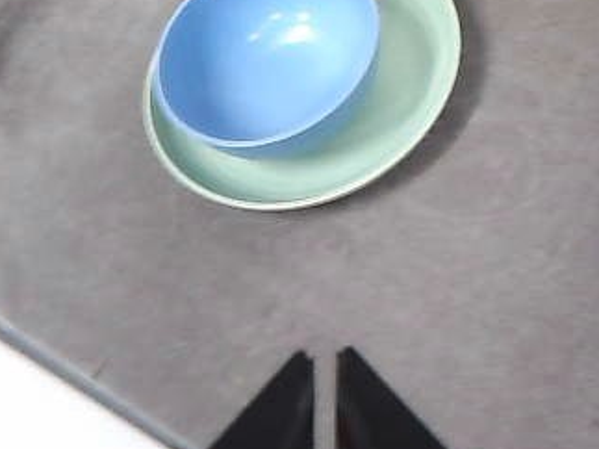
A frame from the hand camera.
Query: Would the blue bowl near (271, 47) be more than 30 cm from the camera in this shot?
Result: Yes
Query: depth of point (106, 379)
I need it in cm.
Result: Roughly 48 cm
Query: Checking: how far is point (520, 440) from the blue bowl near (271, 47)? I need it in cm.
Result: Roughly 28 cm
Query: Depth estimate for point (520, 440), please. I need it in cm.
Result: Roughly 40 cm
Query: please estimate depth for point (175, 101)
I need it in cm.
Result: Roughly 48 cm
Query: Less than 20 cm from the camera: is that where point (446, 294) is?
Result: No
Query: Could you work out the distance between point (175, 101) and point (264, 273)? I need it in cm.
Result: Roughly 11 cm
